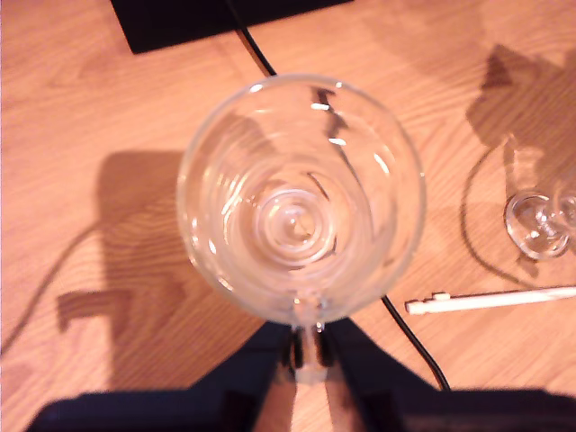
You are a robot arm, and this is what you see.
Is the surface at 335,390 in excess of 50 millimetres from the lens? Return a boolean.
true
Is the surface at 524,248 more distant from the camera than 120 millimetres? Return a boolean.
true
At what distance from the camera does the surface at 392,382 appear? Tell me briefly.
Roughly 81 millimetres.
Depth to the surface at 50,246, please. Tell me briefly.
It's roughly 249 millimetres from the lens.
Now find how far the surface at 335,390 is from the surface at 50,246. Tell me briefly.
My estimate is 218 millimetres.
Tell me how far into the scene the surface at 498,247 sits, measured from the camera. Tell me briefly.
Maybe 305 millimetres.
How far does the surface at 321,393 lie from the point of view of this shot? Tell me briefly.
Roughly 254 millimetres.
